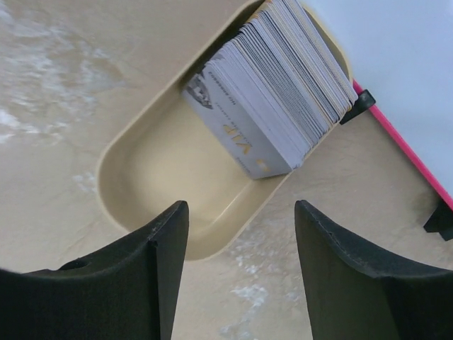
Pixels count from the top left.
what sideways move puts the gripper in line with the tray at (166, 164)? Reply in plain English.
The sideways correction needed to align the end effector with the tray at (166, 164) is 5.7 centimeters left.
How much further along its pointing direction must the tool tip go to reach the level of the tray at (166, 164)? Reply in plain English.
Along the tool axis, the tray at (166, 164) sits beyond the tool tip by 6.9 centimeters.
